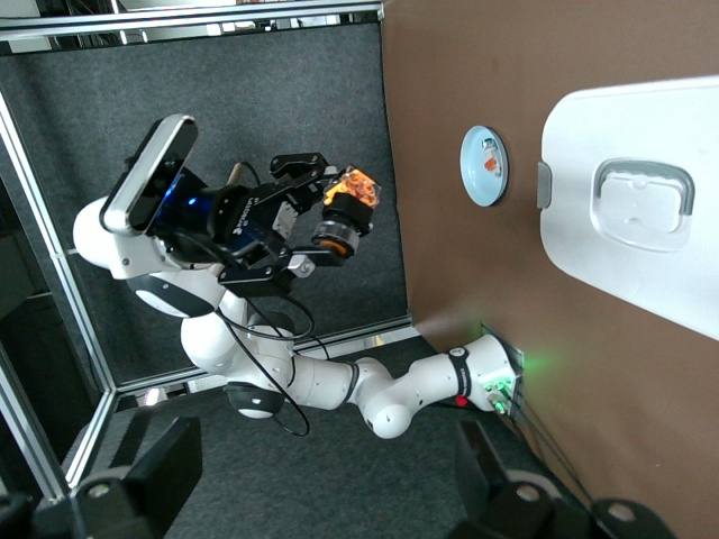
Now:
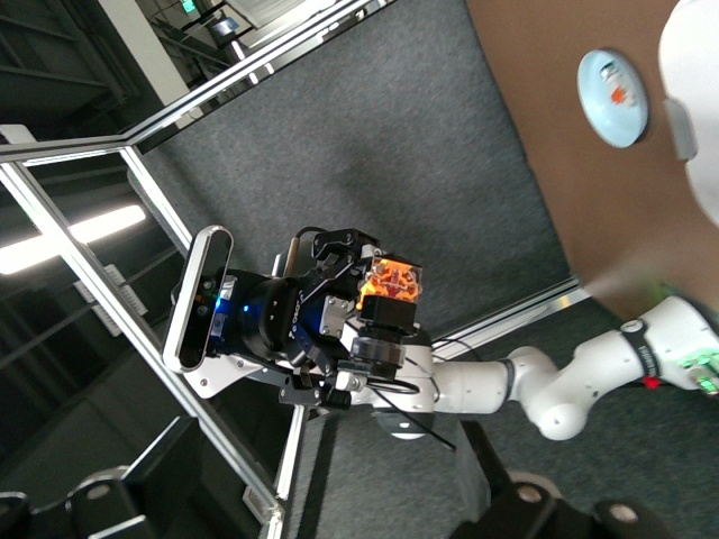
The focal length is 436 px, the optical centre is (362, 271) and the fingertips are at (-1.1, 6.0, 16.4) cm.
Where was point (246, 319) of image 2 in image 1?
[189, 211]
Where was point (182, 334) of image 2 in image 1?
[139, 194]
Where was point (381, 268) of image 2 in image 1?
[352, 176]
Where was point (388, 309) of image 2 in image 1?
[354, 205]
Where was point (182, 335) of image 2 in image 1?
[138, 195]
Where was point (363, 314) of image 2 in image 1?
[332, 206]
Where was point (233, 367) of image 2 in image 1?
[155, 258]
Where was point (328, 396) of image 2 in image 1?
[278, 275]
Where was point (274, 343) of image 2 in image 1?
[217, 235]
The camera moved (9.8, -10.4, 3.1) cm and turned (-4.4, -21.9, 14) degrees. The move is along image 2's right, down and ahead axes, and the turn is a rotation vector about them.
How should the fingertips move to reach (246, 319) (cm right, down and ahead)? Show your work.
In image 1: (189, 211)
Lens distortion: small
Corrected for the turn = (189, 211) rotated by (4.4, 21.9, -14) degrees = (349, 204)
Shift in y = 204 - 319 = -115 px
Pixels from centre = 204 - 271 = -67 px
Depth = (focal length × move down - pixels from centre × move ahead) / shift = (436 × (-10.4) - (-67) × 3.1) / (-115) = (-4534.4 - (-207.7)) / (-115) = -4326.7 / (-115) = 37.6 cm
Right of the camera = (x - centre x) × depth / focal length = (246 - 362) × 37.6 / 436 = -10.0 cm
Down from the camera = (y - centre y) × depth / focal length = (319 - 271) × 37.6 / 436 = 4.1 cm
Offset = (right, down, depth) - fingertips = (-10.0, 4.1, 37.6) - (-1.1, 6.0, 16.4) = (-8.9, -1.9, 21.2) cm
Between the fingers? no
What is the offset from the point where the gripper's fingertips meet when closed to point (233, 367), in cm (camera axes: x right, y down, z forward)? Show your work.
In image 1: (155, 258)
Lens distortion: small
Corrected for the turn = (155, 258) rotated by (4.4, 21.9, -14) degrees = (333, 254)
Shift in y = 254 - 367 = -113 px
Pixels from centre = 254 - 271 = -17 px
Depth = (focal length × move down - pixels from centre × move ahead) / shift = (436 × (-10.4) - (-17) × 3.1) / (-113) = (-4534.4 - (-52.7)) / (-113) = -4481.7 / (-113) = 39.7 cm
Right of the camera = (x - centre x) × depth / focal length = (233 - 362) × 39.7 / 436 = -11.7 cm
Down from the camera = (y - centre y) × depth / focal length = (367 - 271) × 39.7 / 436 = 8.7 cm
Offset = (right, down, depth) - fingertips = (-11.7, 8.7, 39.7) - (-1.1, 6.0, 16.4) = (-10.6, 2.7, 23.3) cm
Between the fingers? no
